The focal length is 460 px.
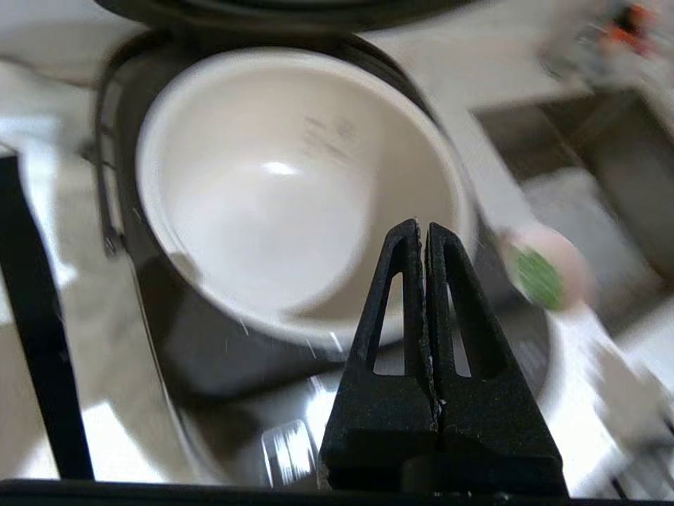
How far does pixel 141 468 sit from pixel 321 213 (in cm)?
27.6

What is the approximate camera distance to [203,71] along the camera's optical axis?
0.358m

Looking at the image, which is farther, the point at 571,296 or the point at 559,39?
the point at 559,39

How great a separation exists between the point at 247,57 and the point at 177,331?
218mm

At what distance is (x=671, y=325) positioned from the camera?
58.6cm

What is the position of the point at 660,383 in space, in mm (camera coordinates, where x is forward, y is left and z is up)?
(541, -408, -164)

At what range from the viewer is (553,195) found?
93.3 centimetres

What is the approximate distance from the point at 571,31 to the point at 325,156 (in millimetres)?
543

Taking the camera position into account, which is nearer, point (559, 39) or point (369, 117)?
point (369, 117)

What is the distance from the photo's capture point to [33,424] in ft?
1.217

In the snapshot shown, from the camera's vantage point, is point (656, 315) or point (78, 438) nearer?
point (78, 438)

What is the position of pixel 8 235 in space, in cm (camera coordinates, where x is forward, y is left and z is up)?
(43.3, 29.4, 1.5)

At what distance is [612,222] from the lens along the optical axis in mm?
960

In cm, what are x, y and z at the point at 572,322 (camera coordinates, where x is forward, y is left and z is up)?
(54.9, -29.6, -8.8)

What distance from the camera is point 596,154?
983 mm

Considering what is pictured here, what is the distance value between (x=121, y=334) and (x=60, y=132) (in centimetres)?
21.8

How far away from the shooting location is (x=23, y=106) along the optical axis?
1.505ft

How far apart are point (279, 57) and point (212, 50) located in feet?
0.185

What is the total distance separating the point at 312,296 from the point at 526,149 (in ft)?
2.123

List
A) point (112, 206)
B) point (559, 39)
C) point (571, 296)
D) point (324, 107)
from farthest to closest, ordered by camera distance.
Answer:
point (559, 39) > point (571, 296) > point (324, 107) > point (112, 206)

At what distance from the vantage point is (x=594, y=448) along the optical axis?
477mm

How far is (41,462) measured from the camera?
0.361m

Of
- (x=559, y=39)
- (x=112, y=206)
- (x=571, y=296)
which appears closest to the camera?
(x=112, y=206)
